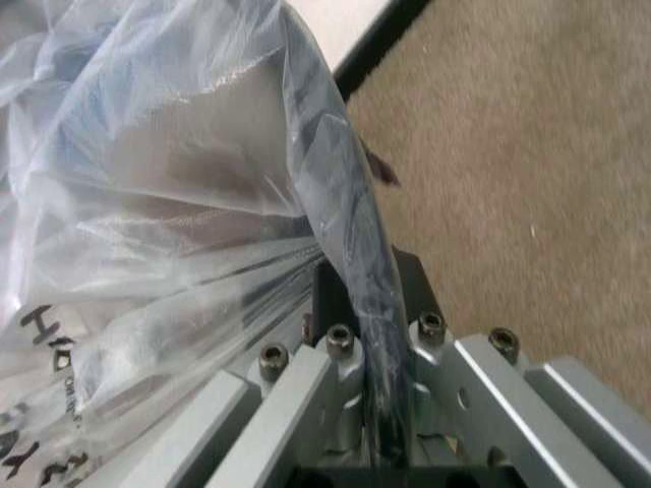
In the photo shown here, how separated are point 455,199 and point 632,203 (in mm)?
165

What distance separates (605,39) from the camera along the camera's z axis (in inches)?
14.42

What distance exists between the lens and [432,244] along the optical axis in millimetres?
407

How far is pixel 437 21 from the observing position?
0.478 m

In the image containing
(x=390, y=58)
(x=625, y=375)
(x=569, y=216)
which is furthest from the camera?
(x=390, y=58)

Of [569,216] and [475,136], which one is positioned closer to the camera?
[569,216]

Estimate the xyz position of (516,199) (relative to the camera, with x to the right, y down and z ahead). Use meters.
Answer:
(0.221, -0.041, 0.373)

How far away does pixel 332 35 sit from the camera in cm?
45.2

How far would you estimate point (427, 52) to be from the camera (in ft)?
1.555

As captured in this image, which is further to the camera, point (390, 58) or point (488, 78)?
point (390, 58)

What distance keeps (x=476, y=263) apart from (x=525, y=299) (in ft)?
0.183

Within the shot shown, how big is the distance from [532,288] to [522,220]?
0.191 ft

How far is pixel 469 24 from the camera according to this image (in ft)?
1.488

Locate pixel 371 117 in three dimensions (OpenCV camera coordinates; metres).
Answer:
(0.074, -0.146, 0.493)

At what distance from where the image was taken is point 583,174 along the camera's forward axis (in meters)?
0.347

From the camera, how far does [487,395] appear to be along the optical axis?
0.068m

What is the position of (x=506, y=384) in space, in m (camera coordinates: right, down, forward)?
(0.038, 0.021, 0.067)

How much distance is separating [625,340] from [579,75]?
0.728 ft

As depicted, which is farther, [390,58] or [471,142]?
[390,58]

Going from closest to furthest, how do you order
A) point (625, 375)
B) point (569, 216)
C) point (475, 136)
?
point (625, 375) → point (569, 216) → point (475, 136)

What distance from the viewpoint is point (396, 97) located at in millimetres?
481

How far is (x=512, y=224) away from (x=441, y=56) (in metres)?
0.209

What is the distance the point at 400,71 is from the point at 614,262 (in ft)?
1.037
